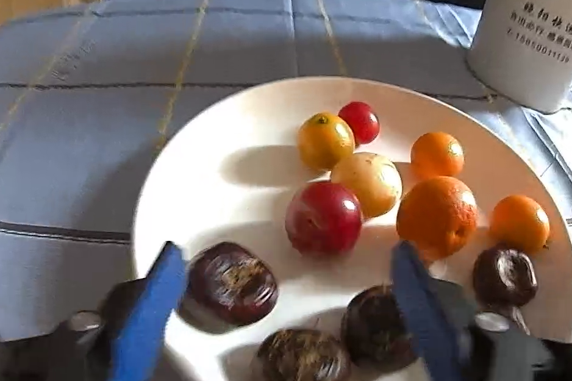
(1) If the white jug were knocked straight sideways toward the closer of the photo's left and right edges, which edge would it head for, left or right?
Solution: Right
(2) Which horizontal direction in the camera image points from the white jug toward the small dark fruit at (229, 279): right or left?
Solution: Left
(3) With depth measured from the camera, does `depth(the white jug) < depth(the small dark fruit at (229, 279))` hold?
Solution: No
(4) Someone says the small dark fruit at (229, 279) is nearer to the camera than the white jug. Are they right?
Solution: Yes
